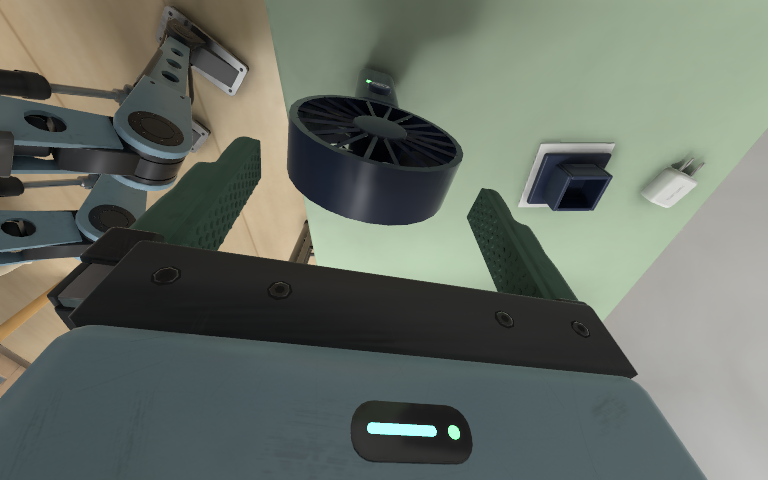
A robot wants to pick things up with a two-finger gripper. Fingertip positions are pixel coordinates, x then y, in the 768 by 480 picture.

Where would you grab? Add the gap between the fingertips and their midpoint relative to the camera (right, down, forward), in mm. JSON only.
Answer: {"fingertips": [[645, 203], [699, 150]], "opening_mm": 78, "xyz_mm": [367, -78, 374]}

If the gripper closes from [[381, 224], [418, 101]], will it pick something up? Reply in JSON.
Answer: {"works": true}

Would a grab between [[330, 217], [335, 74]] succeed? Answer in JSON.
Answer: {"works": true}

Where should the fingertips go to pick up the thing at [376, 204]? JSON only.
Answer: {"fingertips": [[357, 80], [359, 223]]}

